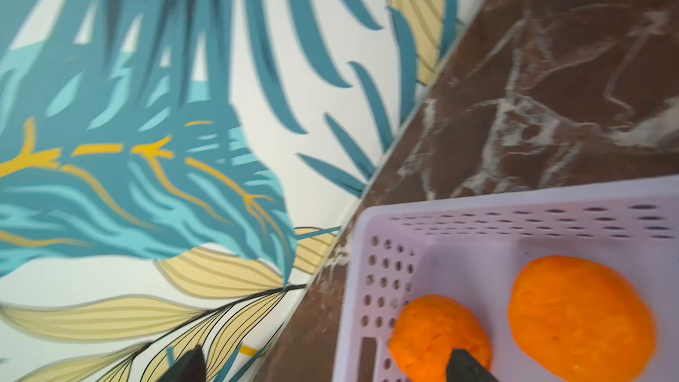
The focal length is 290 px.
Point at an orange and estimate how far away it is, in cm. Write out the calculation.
Position in the image: (580, 318)
Edge pixels: (554, 374), (609, 268)
Apparent size = sqrt((609 - 554)^2 + (374 - 268)^2) = 119 px
True size ≈ 5.9 cm
Distance = focal length * true size / apparent size = 290 * 5.9 / 119 = 14.4 cm
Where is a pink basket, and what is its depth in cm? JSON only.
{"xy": [657, 228], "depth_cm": 13.6}
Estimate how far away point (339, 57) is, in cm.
31.0
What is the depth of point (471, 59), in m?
0.29
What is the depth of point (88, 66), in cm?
24.6
